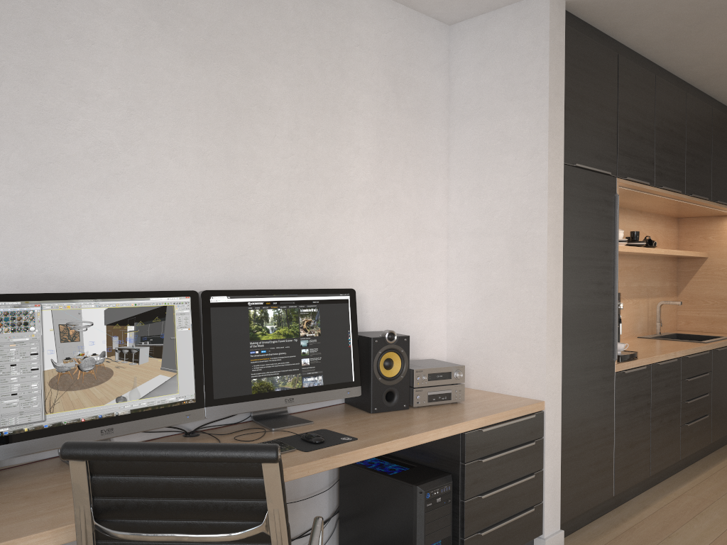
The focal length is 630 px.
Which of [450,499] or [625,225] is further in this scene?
[625,225]

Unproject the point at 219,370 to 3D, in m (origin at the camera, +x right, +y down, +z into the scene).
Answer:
(-0.53, 0.36, 2.30)

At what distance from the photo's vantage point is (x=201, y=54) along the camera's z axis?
2384 mm

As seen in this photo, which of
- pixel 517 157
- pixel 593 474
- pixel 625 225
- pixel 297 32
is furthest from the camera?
pixel 625 225

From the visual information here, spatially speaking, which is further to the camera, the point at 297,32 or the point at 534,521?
the point at 534,521

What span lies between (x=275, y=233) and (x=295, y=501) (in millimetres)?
1153

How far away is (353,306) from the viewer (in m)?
2.72

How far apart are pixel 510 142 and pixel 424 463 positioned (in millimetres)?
1605

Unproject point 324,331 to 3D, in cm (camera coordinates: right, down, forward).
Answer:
(-16, 24, 261)

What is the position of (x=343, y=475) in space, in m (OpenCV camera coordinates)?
(-0.09, 0.88, 2.74)

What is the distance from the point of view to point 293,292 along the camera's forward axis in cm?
253

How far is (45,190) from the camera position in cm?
200

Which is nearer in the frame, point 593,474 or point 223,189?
point 223,189

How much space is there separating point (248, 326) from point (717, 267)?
4.72m

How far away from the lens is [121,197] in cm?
217

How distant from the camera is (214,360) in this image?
7.51 ft

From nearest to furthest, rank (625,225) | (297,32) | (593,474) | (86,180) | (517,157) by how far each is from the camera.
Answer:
1. (86,180)
2. (297,32)
3. (517,157)
4. (593,474)
5. (625,225)

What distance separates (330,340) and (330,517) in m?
0.84

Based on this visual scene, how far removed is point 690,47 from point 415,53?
1.75 m

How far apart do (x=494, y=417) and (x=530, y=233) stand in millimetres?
918

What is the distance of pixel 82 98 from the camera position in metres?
2.08

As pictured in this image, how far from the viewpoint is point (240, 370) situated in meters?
2.35

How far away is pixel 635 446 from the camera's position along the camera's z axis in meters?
3.71
